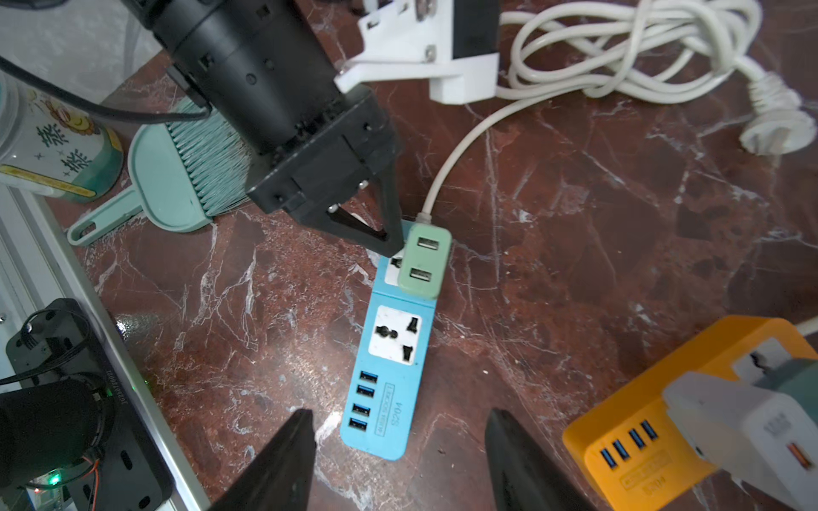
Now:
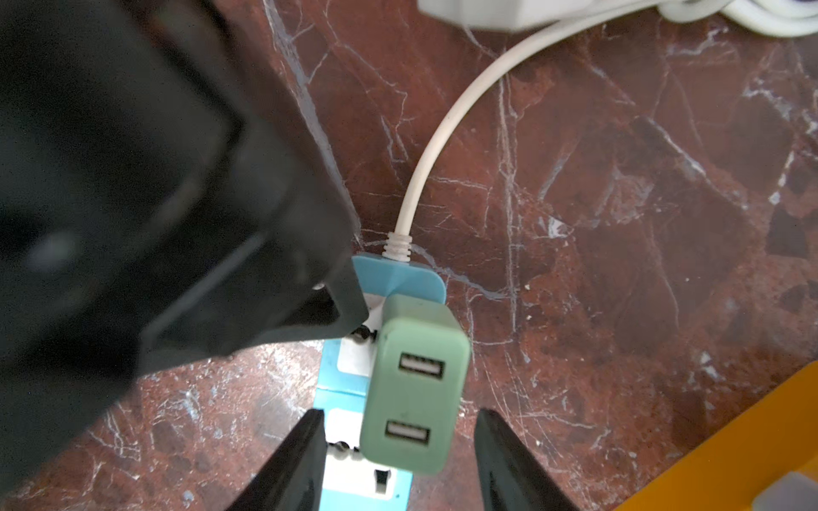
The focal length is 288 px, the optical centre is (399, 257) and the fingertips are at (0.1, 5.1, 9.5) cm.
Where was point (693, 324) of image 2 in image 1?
[627, 283]
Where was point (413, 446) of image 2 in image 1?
[423, 282]
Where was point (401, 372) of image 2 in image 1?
[418, 247]
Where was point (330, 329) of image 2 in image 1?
[383, 247]
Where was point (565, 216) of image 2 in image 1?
[530, 209]
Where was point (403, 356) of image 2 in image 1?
[419, 239]
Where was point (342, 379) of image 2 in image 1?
[387, 288]
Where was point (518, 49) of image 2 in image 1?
[496, 114]
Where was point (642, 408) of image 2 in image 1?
[594, 342]
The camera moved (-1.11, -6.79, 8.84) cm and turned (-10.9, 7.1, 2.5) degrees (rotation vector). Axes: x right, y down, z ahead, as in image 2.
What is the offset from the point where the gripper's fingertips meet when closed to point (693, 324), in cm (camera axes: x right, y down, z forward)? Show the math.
Match in image 1: (627, 283)
Lens distortion: small
Corrected for the turn = (627, 283) rotated by (10.9, -7.1, -2.5) degrees = (574, 220)
Disparity in x = 574 − 693 = -119 px
Pixels from centre = 574 − 399 = 175 px
Depth = (focal length × move right − pixels from centre × move ahead) / disparity = (288 × (-1.11) − 175 × 8.84) / (-119) = (-319.68 − 1547) / (-119) = -1866.68 / (-119) = 15.7 cm
Right of the camera ≈ 16.1 cm
Down from the camera ≈ 3.4 cm
Offset = (right, down, depth) − fingertips = (16.1, 3.4, 15.7) − (0.1, 5.1, 9.5) = (16.0, -1.7, 6.2) cm
If I closed now, would that point be between the fingertips? no
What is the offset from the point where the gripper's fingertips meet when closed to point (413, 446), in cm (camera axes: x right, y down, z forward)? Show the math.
Match in image 1: (423, 282)
Lens distortion: small
Corrected for the turn = (423, 282) rotated by (10.9, -7.1, -2.5) degrees = (387, 227)
Disparity in y = 227 − 446 = -219 px
Pixels from centre = 227 − 257 = -30 px
Depth = (focal length × move down − pixels from centre × move ahead) / disparity = (288 × (-6.79) − (-30) × 8.84) / (-219) = (-1955.52 − (-265.2)) / (-219) = -1690.32 / (-219) = 7.7 cm
Right of the camera ≈ 0.4 cm
Down from the camera ≈ 4.8 cm
Offset = (right, down, depth) − fingertips = (0.4, 4.8, 7.7) − (0.1, 5.1, 9.5) = (0.3, -0.3, -1.8) cm
If I closed now, would that point be between the fingertips? maybe
